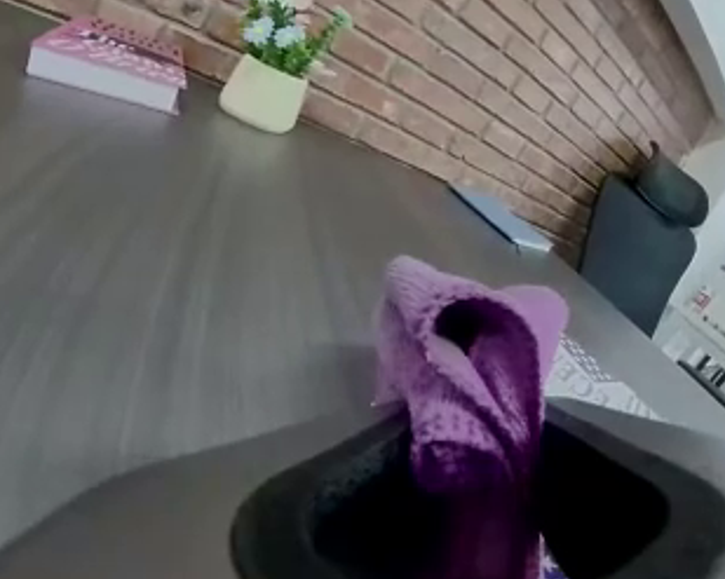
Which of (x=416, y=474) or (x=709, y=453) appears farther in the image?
(x=416, y=474)

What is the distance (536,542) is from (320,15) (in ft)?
2.15

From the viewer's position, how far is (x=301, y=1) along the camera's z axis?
0.38 m

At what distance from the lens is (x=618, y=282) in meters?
0.81

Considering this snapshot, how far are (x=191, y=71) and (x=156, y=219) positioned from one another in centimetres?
43.6

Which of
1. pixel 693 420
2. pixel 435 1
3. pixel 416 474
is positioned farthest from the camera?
pixel 435 1

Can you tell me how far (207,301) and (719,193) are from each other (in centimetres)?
139.3

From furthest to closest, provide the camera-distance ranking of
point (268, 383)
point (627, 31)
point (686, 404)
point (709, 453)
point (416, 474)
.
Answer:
point (627, 31)
point (686, 404)
point (268, 383)
point (416, 474)
point (709, 453)

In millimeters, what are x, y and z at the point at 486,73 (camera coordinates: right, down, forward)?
(227, -428, 587)

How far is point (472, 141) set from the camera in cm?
67.9

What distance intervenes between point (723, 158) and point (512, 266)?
1099 millimetres

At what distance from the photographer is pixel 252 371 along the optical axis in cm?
16.3

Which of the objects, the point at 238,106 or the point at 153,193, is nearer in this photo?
the point at 153,193

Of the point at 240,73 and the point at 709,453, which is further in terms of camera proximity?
the point at 240,73

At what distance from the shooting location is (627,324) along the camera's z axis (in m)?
0.47

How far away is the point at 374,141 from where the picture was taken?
639 millimetres

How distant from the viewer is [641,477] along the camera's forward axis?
0.05 meters

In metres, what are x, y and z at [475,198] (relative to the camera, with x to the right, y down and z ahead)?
(0.225, -0.187, 0.682)

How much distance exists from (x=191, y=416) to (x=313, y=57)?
45.1 centimetres

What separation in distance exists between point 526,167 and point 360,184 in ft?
1.71

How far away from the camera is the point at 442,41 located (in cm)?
53.5

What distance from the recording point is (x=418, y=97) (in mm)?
598

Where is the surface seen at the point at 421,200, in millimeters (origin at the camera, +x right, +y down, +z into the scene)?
(85, -135, 523)
